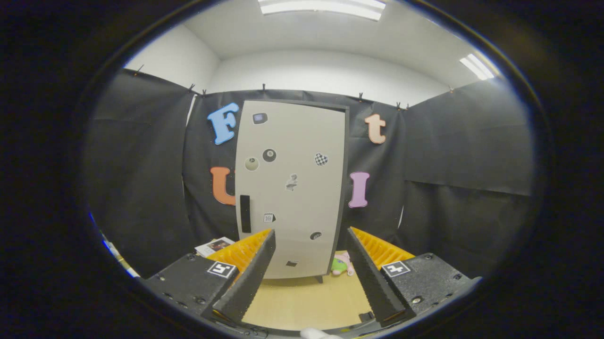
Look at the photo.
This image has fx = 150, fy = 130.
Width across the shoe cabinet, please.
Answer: Roughly 374 mm.
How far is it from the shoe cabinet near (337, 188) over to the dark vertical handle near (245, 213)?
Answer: ~337 mm
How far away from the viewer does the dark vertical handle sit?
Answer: That's 483 mm.
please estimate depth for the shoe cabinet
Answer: It's about 534 mm away.
